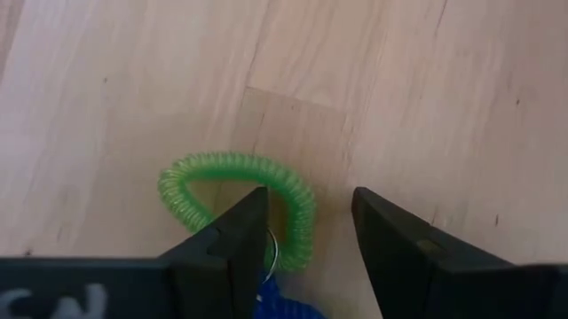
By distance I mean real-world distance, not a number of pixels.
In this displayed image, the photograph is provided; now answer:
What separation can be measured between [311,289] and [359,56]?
3.62 inches

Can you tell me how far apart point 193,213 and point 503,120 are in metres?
0.12

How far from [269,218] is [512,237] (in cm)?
9.5

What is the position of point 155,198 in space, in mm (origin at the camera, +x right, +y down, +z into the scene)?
(-49, 15, 111)

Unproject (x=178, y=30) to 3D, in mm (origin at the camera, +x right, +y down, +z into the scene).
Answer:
(-41, -50, 111)

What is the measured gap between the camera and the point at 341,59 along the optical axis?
11.1 cm

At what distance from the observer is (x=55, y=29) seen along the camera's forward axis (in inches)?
4.37

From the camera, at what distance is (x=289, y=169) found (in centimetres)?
10.8

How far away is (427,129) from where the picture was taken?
0.366ft

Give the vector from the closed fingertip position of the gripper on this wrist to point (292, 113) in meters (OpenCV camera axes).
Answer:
(-0.007, -0.036, 0.002)

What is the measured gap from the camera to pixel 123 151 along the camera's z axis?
4.37 inches

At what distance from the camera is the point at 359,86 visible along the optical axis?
11.1 cm

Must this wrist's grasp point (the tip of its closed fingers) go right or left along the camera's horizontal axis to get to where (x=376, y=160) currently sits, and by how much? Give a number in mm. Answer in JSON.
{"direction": "right", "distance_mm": 25}

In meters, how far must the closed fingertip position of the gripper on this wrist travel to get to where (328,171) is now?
0.02

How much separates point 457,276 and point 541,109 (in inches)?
3.99

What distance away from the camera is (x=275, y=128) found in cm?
11.1

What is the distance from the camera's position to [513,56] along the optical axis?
0.370ft

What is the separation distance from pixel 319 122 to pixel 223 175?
0.04 meters

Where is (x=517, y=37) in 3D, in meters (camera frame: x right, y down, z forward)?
(0.093, -0.049, 0.113)

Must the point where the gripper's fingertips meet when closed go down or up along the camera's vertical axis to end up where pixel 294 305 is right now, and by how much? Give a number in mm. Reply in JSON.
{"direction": "down", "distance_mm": 35}

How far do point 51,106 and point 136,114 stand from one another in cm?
3.4

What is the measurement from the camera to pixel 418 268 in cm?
6.4
